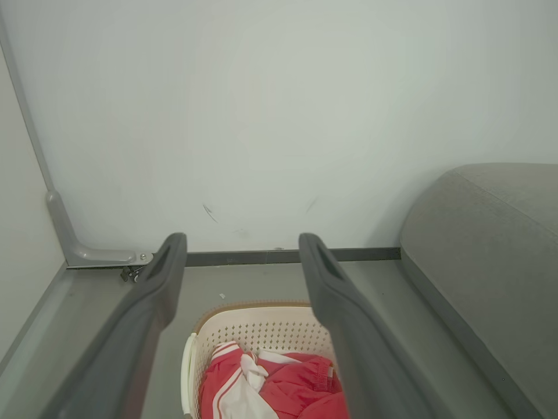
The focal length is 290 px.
[INFO] greater camera distance (point <247, 72>, point <471, 180>): Point <471, 180>
[INFO] farther object (point <314, 334> | point <181, 32>): Point <314, 334>
[INFO] point <95, 61>–point <247, 72> distance: 27.3 centimeters
[INFO] camera range to point <546, 155>: 75.6 centimeters
[INFO] depth reading for point <95, 61>: 45.7 centimeters
[INFO] range to point <506, 60>: 59.5 centimeters
